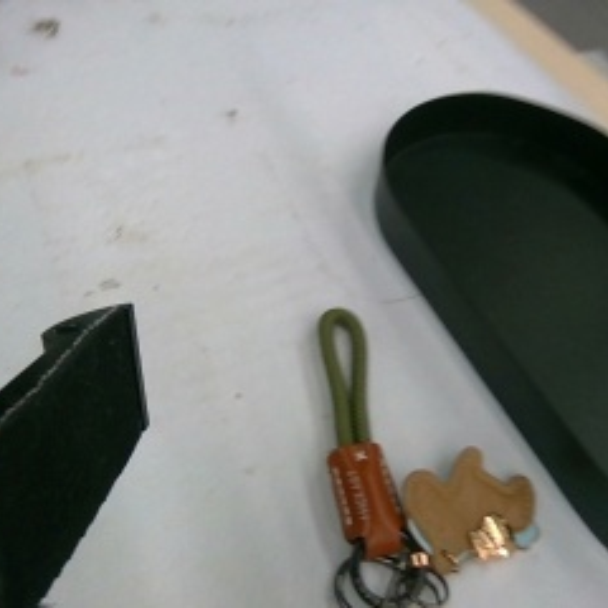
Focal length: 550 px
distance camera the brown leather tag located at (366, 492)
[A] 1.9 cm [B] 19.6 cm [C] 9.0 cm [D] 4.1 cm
[B]
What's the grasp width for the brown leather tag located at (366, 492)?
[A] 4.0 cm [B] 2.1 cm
[B]
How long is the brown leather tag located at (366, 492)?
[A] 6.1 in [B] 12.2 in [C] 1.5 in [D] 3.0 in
[C]
